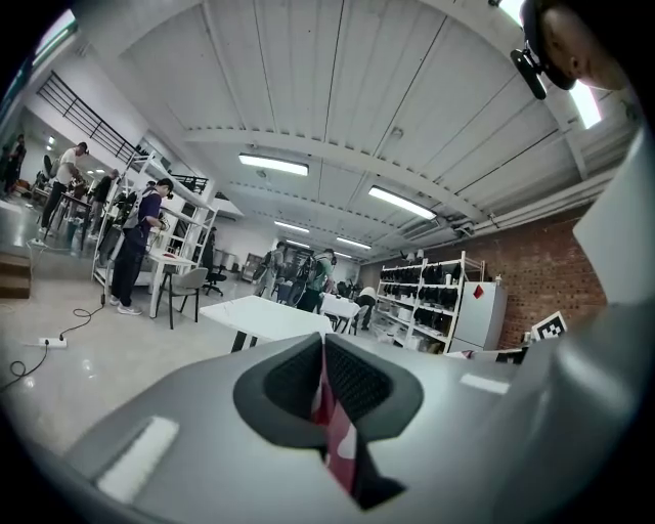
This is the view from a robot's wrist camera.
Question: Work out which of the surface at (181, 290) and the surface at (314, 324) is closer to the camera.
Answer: the surface at (314, 324)

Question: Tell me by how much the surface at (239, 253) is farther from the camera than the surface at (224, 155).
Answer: 251 centimeters

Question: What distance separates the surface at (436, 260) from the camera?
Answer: 337 centimeters

